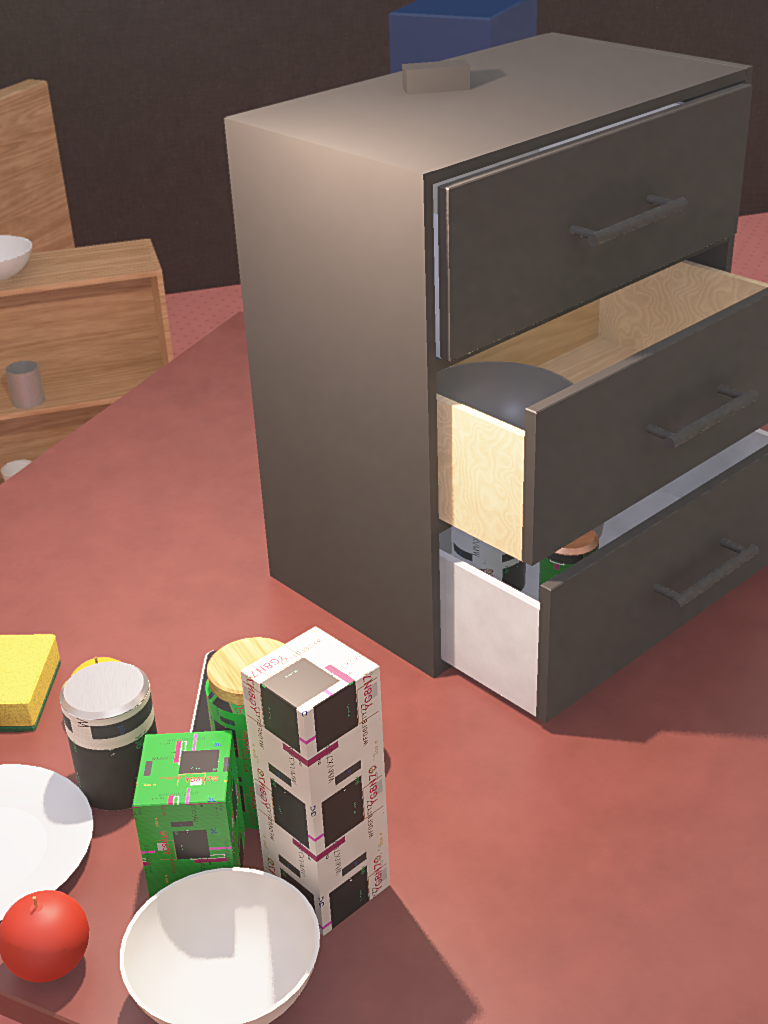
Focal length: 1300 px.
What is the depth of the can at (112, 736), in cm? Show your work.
True size ≈ 12.7 cm
Opposite edges: (98, 663), (127, 809)
Size in the image = √((127 − 98)² + (809 − 663)²) = 149 px
Depth = focal length × true size / size in the image = 1300 × 12.7 / 149 = 110.8 cm
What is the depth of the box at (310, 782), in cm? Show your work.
True size ≈ 9.8 cm
Opposite edges: (254, 789), (384, 773)
Size in the image = √((384 − 254)² + (789 − 773)²) = 131 px
Depth = focal length × true size / size in the image = 1300 × 9.8 / 131 = 97.3 cm
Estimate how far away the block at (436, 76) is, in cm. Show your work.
True size ≈ 6.1 cm
Opposite edges: (403, 79), (469, 74)
Size in the image = √((469 − 403)² + (79 − 74)²) = 66 px
Depth = focal length × true size / size in the image = 1300 × 6.1 / 66 = 120.2 cm
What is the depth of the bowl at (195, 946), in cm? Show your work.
True size ≈ 14.1 cm
Opposite edges: (121, 946), (318, 946)
Size in the image = 318 − 121 = 197 px
Depth = focal length × true size / size in the image = 1300 × 14.1 / 197 = 93.0 cm
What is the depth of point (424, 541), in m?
1.177
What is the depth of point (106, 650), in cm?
130.9
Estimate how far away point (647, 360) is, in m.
1.110
